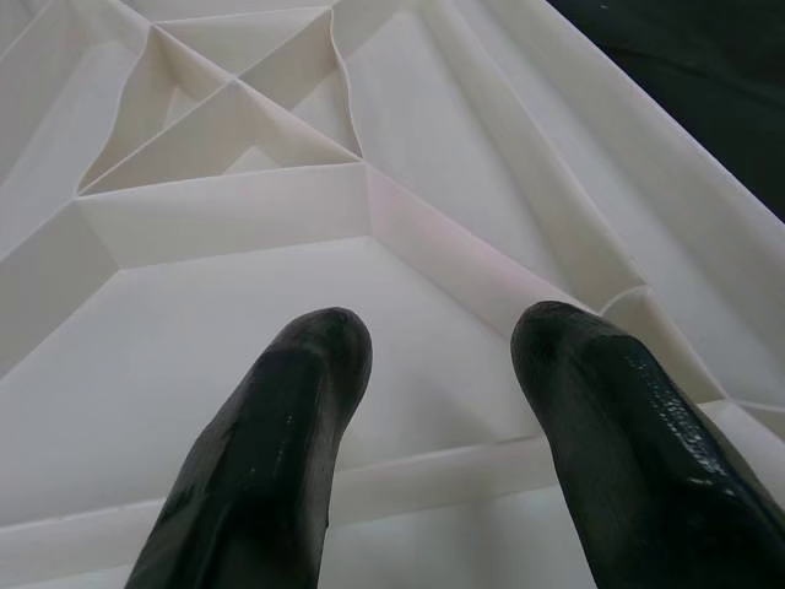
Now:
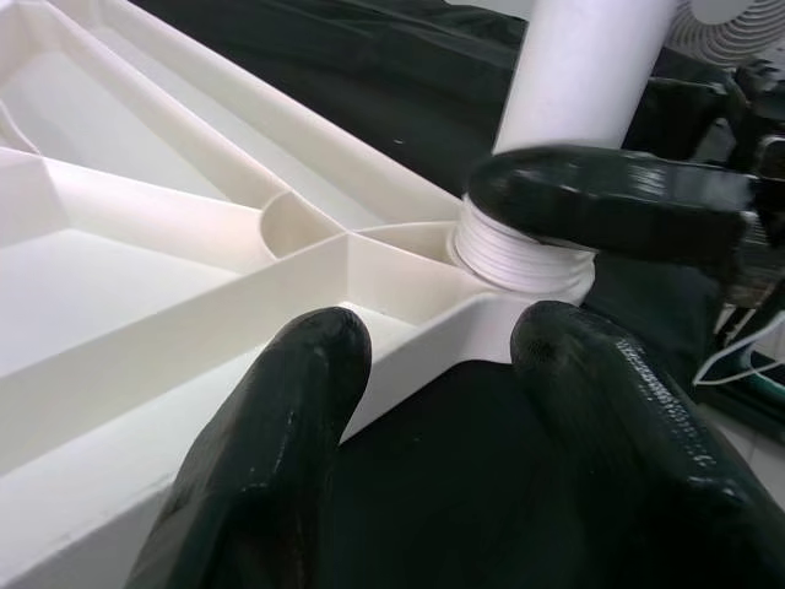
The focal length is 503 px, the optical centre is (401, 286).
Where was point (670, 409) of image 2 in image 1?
on the gripper
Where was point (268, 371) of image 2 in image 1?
on the gripper
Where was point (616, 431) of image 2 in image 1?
on the gripper
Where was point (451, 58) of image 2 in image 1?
out of view
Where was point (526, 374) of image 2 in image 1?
on the gripper
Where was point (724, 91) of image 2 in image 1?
out of view
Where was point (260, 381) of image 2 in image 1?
on the gripper
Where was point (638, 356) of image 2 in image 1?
on the gripper
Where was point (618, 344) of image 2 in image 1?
on the gripper
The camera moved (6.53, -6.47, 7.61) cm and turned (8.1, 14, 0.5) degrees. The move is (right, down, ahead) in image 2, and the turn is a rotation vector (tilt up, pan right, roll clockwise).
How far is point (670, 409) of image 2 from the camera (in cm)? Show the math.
Same point in image 1: it moves with the camera, so can't triangulate
Estimated depth ≈ 6.2 cm
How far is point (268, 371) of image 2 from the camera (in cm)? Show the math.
Same point in image 1: it moves with the camera, so can't triangulate
Estimated depth ≈ 7.2 cm
